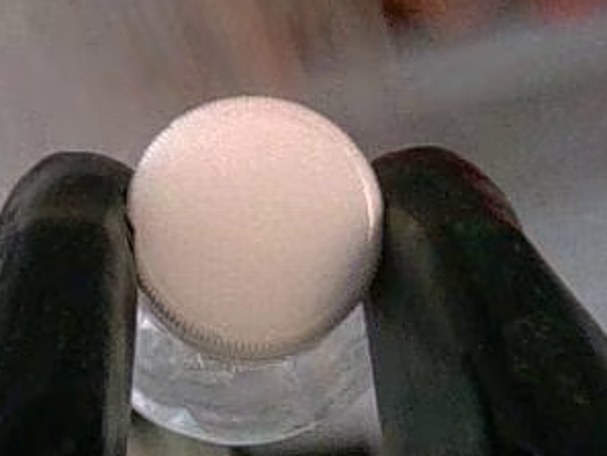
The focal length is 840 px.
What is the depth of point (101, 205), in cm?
8.7
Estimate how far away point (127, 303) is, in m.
0.078
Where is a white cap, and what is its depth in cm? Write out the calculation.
Position in the image: (254, 195)
Edge pixels: (255, 99), (255, 358)
Apparent size = 358 - 99 = 259 px
Physical size ≈ 2.8 cm
Depth = focal length × physical size / apparent size = 840 × 2.8 / 259 = 9.1 cm
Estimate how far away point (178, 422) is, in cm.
11.9
